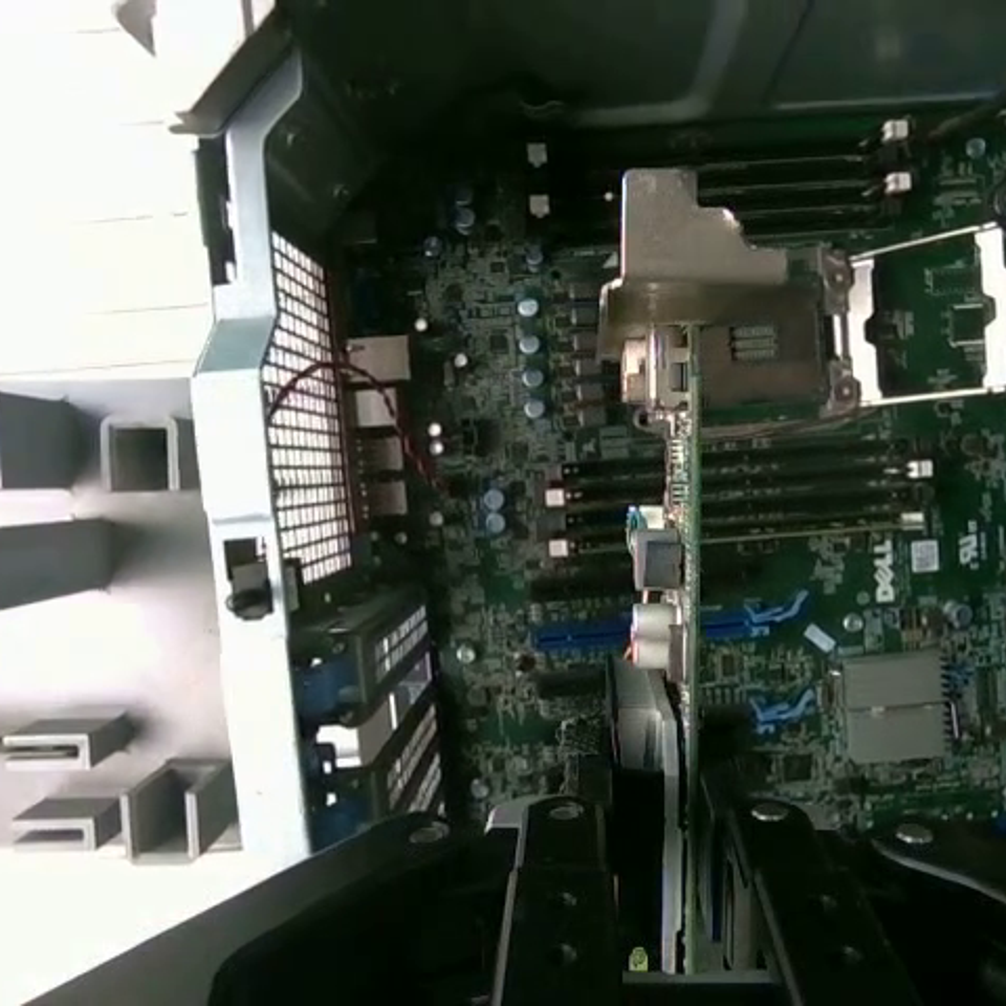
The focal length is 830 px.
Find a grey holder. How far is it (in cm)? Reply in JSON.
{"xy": [61, 569], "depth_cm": 32.6}
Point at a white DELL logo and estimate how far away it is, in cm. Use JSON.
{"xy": [885, 573], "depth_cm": 35.0}
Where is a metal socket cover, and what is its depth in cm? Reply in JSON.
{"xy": [998, 311], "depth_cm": 29.6}
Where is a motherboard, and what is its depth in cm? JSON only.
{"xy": [942, 527], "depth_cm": 35.0}
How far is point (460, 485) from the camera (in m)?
0.34
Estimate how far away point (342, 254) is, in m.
0.33
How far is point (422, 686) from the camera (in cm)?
32.4
